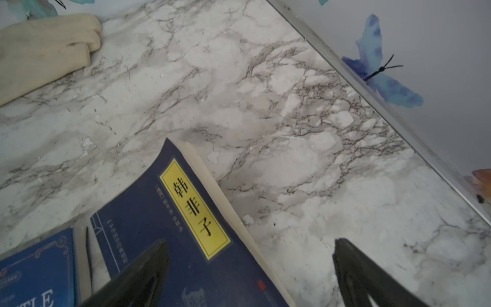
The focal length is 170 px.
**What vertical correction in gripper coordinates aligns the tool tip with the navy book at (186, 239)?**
Down 0.049 meters

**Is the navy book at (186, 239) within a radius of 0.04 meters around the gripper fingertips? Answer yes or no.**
No

